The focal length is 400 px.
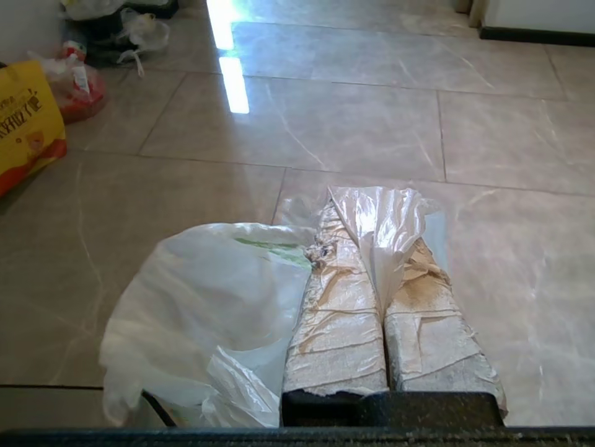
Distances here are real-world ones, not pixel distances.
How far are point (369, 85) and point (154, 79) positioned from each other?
2.301ft

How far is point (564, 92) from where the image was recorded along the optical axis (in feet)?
4.062

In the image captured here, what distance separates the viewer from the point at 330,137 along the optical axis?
1.138 m

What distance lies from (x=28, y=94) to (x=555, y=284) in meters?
1.278

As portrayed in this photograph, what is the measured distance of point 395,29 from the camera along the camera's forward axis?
1.528 metres

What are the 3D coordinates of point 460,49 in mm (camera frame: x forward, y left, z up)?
(1419, -594, 634)

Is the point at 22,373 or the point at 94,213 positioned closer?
the point at 22,373

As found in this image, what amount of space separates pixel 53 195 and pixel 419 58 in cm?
120.6

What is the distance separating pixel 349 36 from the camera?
150.2cm

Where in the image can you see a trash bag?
(201, 298)

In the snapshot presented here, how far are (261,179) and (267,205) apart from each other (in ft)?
0.301

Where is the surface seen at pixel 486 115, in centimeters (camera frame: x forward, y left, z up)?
(117.4, -57.2, 32.7)

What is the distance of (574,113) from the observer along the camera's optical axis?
116.7 cm

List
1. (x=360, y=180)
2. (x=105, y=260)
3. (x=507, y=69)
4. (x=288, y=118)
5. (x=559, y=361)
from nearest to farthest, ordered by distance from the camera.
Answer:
(x=559, y=361), (x=105, y=260), (x=360, y=180), (x=288, y=118), (x=507, y=69)

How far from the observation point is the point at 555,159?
104.5 cm

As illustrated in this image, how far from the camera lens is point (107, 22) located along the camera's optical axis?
1.296 m

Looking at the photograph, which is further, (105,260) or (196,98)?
(196,98)

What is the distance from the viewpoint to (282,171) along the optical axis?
1.058 metres
